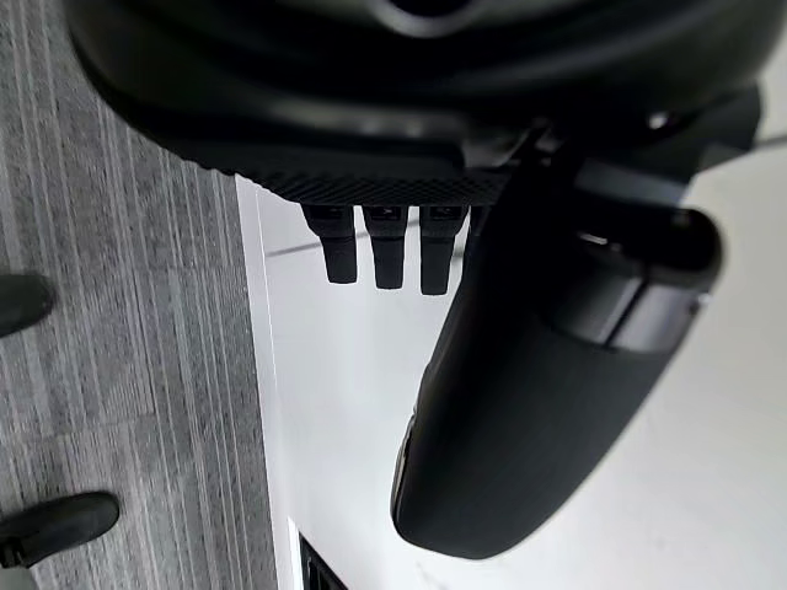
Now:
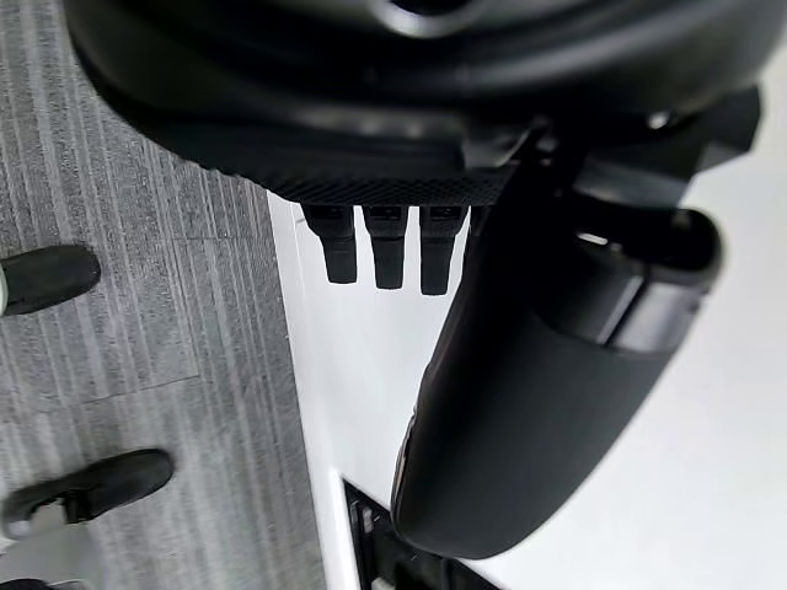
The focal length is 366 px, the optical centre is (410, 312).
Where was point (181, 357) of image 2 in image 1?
[135, 393]
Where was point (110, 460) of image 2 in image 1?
[50, 503]
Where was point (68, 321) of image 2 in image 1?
[13, 355]
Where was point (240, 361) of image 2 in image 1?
[200, 398]
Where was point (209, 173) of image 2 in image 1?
[177, 201]
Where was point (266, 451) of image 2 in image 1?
[224, 493]
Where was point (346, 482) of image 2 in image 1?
[301, 536]
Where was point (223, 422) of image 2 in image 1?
[177, 463]
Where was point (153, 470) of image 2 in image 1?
[96, 514]
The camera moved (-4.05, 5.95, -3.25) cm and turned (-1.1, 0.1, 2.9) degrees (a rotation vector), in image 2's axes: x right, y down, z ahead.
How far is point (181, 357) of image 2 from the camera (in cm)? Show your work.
In image 1: (135, 393)
Lens distortion: small
Corrected for the turn = (135, 393) rotated by (1.1, -0.1, -2.9) degrees = (139, 400)
Shift in y = 400 − 357 = 43 px
Pixels from centre = 400 − 312 = 88 px
Depth = (focal length × move down − pixels from centre × move ahead) / shift = (366 × 5.95 − 88 × (-3.25)) / 43 = (2177.7 − (-286)) / 43 = 2463.7 / 43 = 57.3 cm
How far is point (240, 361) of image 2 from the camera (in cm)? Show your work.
In image 1: (200, 398)
Lens distortion: small
Corrected for the turn = (200, 398) rotated by (1.1, -0.1, -2.9) degrees = (205, 401)
Shift in y = 401 − 361 = 40 px
Pixels from centre = 401 − 312 = 89 px
Depth = (focal length × move down − pixels from centre × move ahead) / shift = (366 × 5.95 − 89 × (-3.25)) / 40 = (2177.7 − (-289.25)) / 40 = 2466.95 / 40 = 61.7 cm
